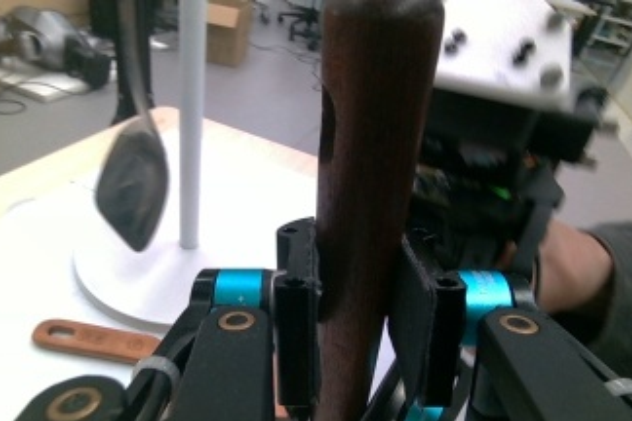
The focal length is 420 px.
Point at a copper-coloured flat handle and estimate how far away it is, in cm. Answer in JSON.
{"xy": [98, 342], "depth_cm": 31.9}
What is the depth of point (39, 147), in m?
1.57
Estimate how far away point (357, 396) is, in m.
0.11
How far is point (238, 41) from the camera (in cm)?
260.0
